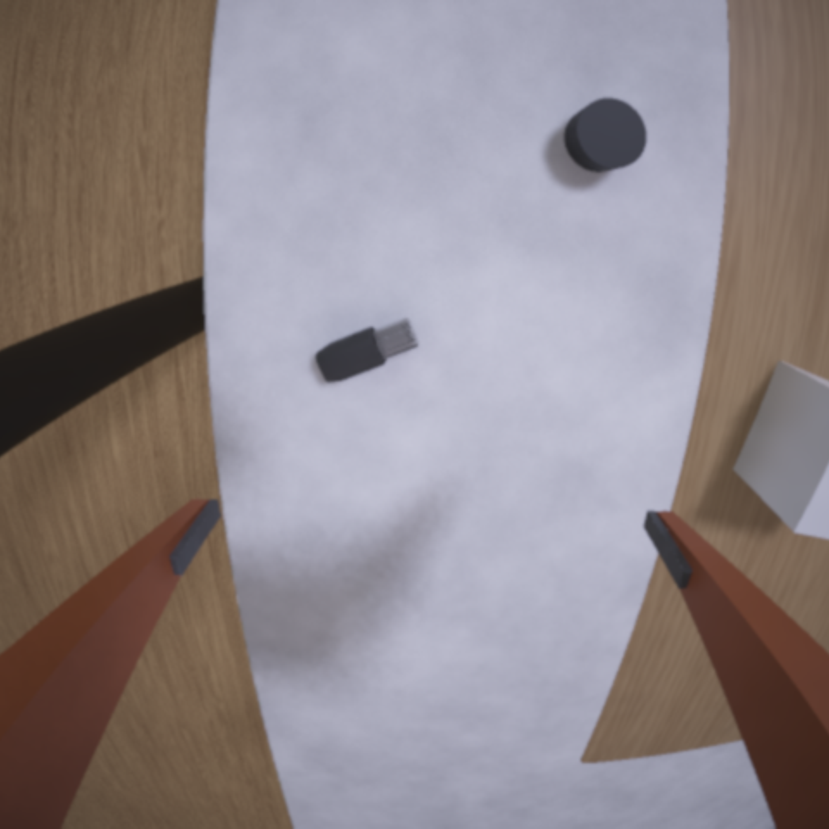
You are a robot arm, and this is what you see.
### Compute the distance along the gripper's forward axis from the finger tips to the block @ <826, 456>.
~5.8 centimetres

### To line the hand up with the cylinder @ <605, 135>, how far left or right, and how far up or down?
right 6.1 centimetres; up 9.8 centimetres

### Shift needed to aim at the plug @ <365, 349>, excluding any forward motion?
left 2.7 centimetres; up 1.4 centimetres

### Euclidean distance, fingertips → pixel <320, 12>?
~19.6 centimetres

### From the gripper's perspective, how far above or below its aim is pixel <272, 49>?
up 13.9 centimetres

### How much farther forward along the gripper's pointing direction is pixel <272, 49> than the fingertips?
~11.3 centimetres

